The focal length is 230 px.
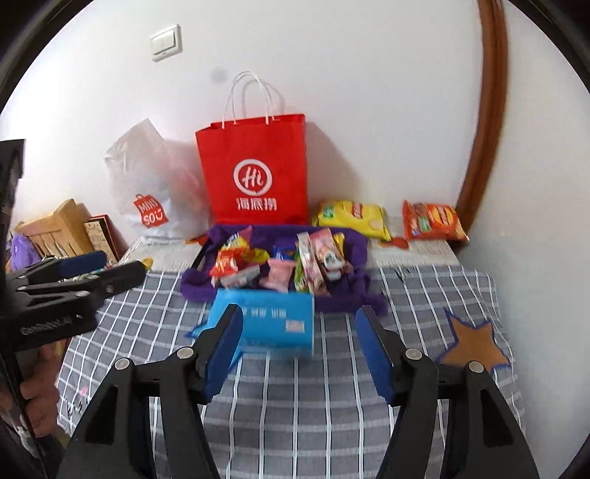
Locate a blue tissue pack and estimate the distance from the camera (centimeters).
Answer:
[266, 321], 30.1 centimeters

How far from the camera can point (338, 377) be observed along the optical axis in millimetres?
288

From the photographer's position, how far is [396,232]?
55.9 centimetres

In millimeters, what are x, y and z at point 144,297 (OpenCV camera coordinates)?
(-331, 99, 394)

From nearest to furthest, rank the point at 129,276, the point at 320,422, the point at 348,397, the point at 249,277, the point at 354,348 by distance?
the point at 129,276
the point at 320,422
the point at 348,397
the point at 354,348
the point at 249,277

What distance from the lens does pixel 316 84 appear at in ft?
1.32

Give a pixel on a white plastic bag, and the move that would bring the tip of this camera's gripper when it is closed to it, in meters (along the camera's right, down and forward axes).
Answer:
(155, 192), offset (-0.330, -0.169, 0.300)

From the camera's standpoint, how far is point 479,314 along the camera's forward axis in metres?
0.34

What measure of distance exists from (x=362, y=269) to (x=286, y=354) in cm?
19.9

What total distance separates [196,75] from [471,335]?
80.0cm

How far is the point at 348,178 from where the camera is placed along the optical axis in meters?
0.56

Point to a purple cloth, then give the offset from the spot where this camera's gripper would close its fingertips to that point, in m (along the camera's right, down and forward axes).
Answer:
[350,291], offset (0.088, 0.036, 0.259)

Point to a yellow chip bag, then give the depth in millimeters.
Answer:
[352,217], 533 millimeters

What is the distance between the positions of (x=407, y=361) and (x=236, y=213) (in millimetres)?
507

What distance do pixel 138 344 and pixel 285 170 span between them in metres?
0.45

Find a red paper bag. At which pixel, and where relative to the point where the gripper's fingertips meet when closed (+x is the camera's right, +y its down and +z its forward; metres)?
(254, 170), offset (-0.095, -0.204, 0.318)

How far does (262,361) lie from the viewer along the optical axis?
12.20 inches

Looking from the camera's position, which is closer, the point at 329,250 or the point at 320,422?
the point at 320,422

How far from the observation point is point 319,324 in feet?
1.18

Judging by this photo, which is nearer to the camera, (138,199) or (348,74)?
(348,74)

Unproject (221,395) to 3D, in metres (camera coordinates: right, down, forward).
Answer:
(-0.112, 0.207, 0.262)

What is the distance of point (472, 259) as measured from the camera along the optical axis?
53.3 centimetres

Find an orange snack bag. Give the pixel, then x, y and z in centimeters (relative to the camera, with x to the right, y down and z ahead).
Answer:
[431, 221], at (34.9, -7.6, 52.5)
